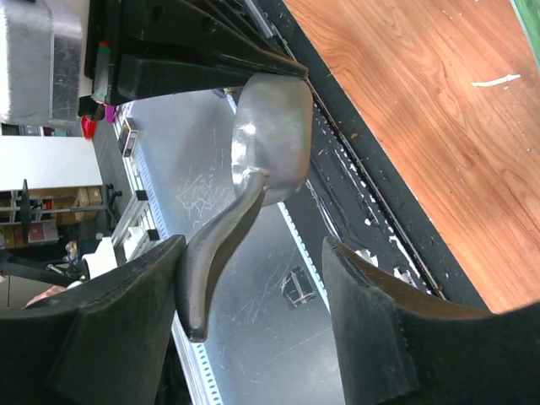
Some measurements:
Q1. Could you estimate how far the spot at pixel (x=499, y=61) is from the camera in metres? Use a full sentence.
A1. The spot at pixel (x=499, y=61) lies at roughly 0.268 m from the camera.

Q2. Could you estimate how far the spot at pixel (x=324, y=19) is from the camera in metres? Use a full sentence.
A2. The spot at pixel (x=324, y=19) lies at roughly 0.397 m from the camera.

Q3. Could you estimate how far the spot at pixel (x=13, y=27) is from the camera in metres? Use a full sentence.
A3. The spot at pixel (x=13, y=27) lies at roughly 0.099 m from the camera.

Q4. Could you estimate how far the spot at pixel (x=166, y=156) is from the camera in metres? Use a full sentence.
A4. The spot at pixel (x=166, y=156) lies at roughly 0.720 m from the camera.

